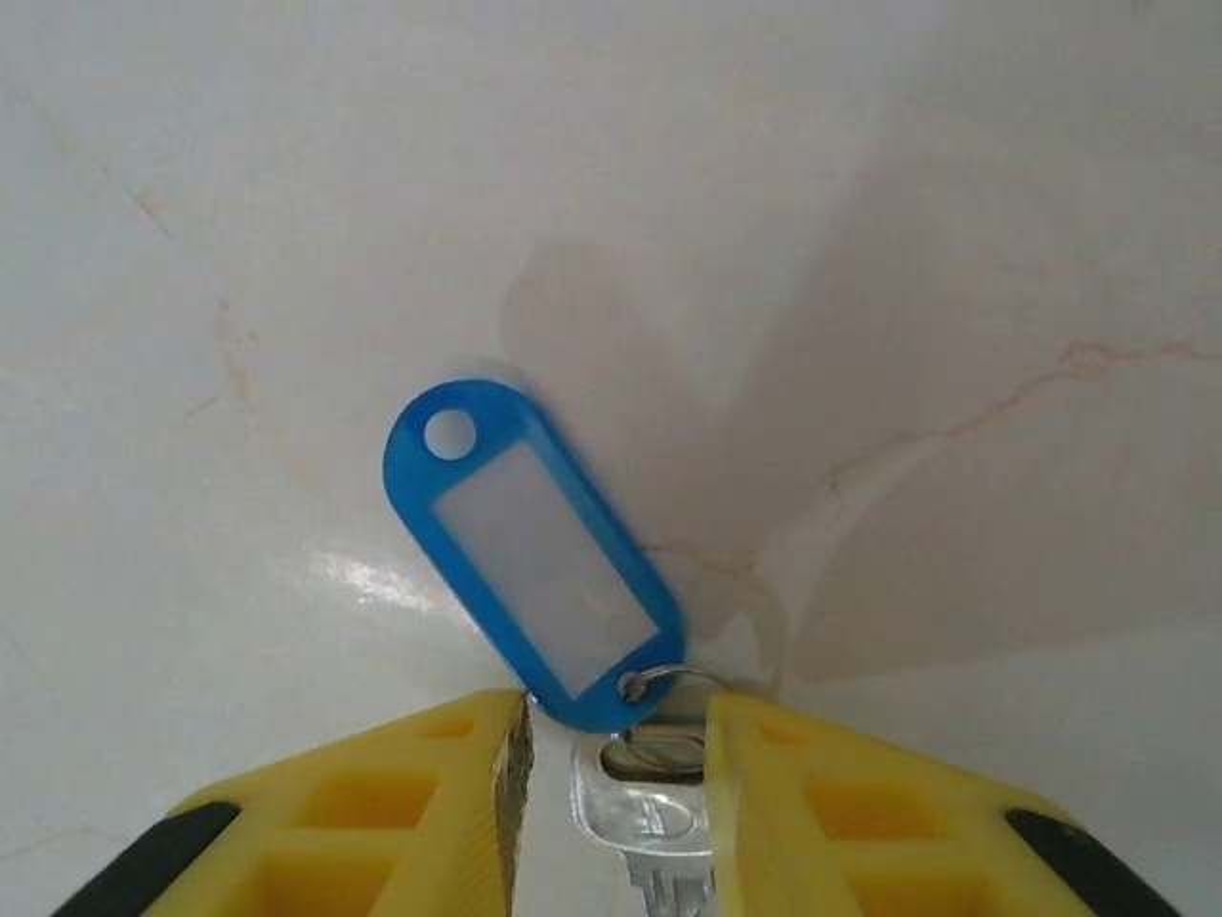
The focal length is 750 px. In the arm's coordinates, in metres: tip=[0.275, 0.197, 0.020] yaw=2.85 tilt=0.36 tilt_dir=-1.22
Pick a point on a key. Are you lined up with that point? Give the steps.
Key: at (650, 812)
Going straight down, the gripper lands at: (625, 707)
Gap right in the picture ≈ 0.004 m
Gap up in the picture ≈ -0.016 m
Picture right, in the arm's axes = (cos(yaw), sin(yaw)) = (cos(2.85), sin(2.85)) = (-0.958, 0.287)
Picture up, in the arm's axes = (-sin(yaw), cos(yaw)) = (-0.287, -0.958)
Move = gap right · picture right + gap up · picture up = 0.004 · (-0.958, 0.287) + (-0.016) · (-0.287, -0.958) = (0.001, 0.016) m
New position = tip + move = (0.275, 0.197) + (0.001, 0.016) = (0.276, 0.213) m
Distance to move = √(0.001² + 0.016²) = 0.016 m
Lined up (within 0.02 m)? 0.016 < 0.02, so yes
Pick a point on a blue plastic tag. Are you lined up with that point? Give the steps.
Blue plastic tag: at (531, 554)
Going straight down, the gripper lands at: (625, 707)
Gap right in the picture ≈ -0.015 m
Gap up in the picture ≈ 0.018 m
Picture right, in the arm's axes = (cos(yaw), sin(yaw)) = (cos(2.85), sin(2.85)) = (-0.958, 0.287)
Picture up, in the arm's axes = (-sin(yaw), cos(yaw)) = (-0.287, -0.958)
Move = gap right · picture right + gap up · picture up = -0.015 · (-0.958, 0.287) + 0.018 · (-0.287, -0.958) = (0.009, -0.022) m
New position = tip + move = (0.275, 0.197) + (0.009, -0.022) = (0.284, 0.175) m
Distance to move = √(0.009² + (-0.022)²) = 0.024 m
Lined up (within 0.02 m)? 0.024 ≥ 0.02, so no
